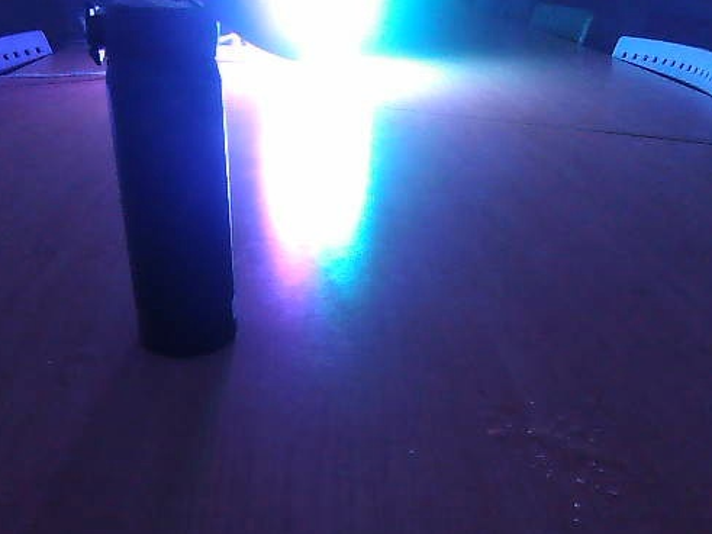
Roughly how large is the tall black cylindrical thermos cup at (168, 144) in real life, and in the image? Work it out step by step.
Actual size ≈ 20.6 cm
Edges: (158, 9), (185, 354)
Size in the image = √((185 − 158)² + (354 − 9)²) = 346 px
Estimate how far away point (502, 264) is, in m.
0.566
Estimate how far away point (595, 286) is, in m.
0.529
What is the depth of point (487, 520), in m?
0.310
